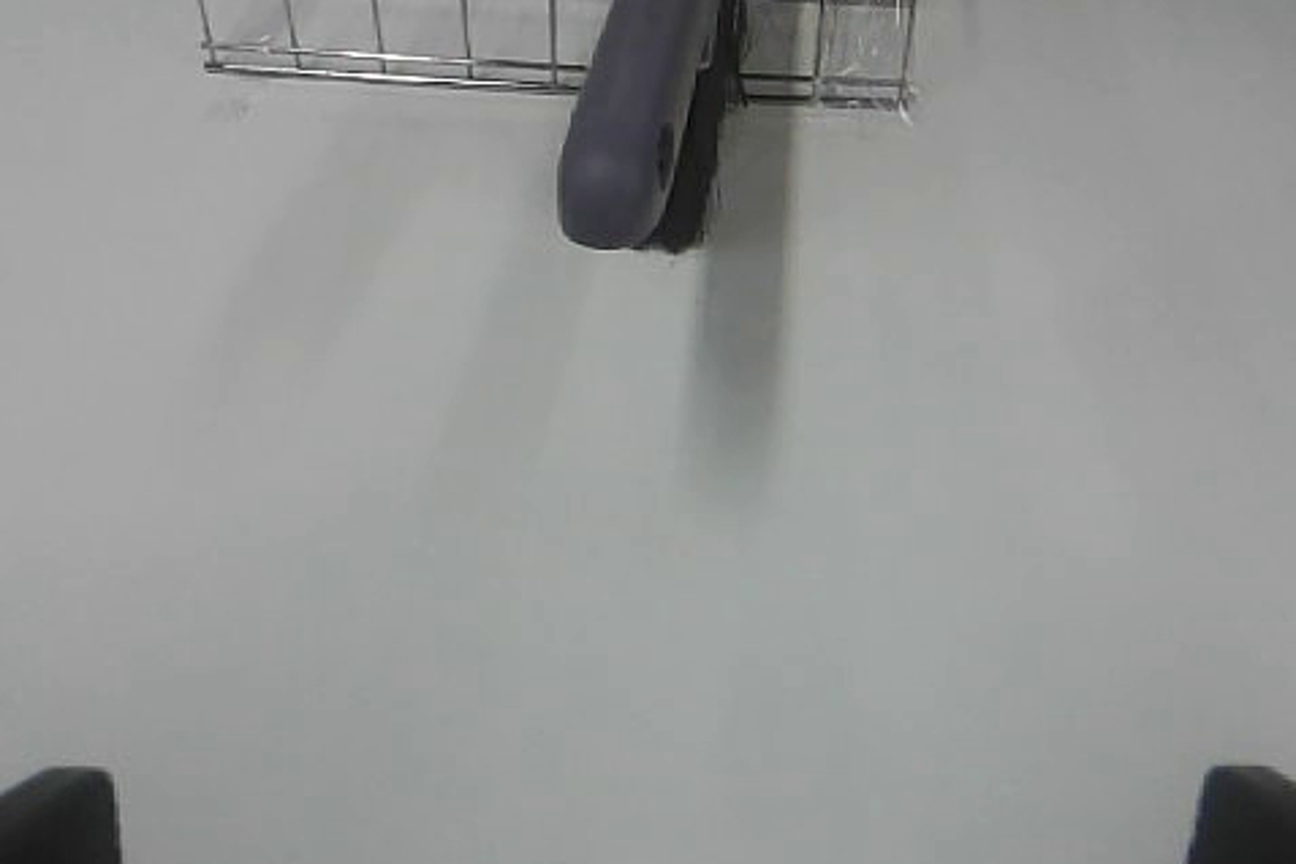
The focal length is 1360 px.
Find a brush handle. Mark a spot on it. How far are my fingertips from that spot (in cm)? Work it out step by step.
Where the fingertips would meet: at (654, 863), depth ≈ 12.0 cm
Brush handle: at (631, 115), depth ≈ 34.4 cm
Ahead = object depth − fingertip depth = 34.4 − 12.0 = 22.4 cm
Right of the fingertips ≈ -0.5 cm
Down from the fingertips ≈ -13.1 cm
Straight-line distance = √(ahead² + right² + down²) = √(22.4² + (-0.5)² + (-13.1)²) = 26.0 cm
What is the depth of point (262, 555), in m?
0.418
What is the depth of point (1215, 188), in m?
0.538
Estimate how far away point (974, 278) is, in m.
0.504
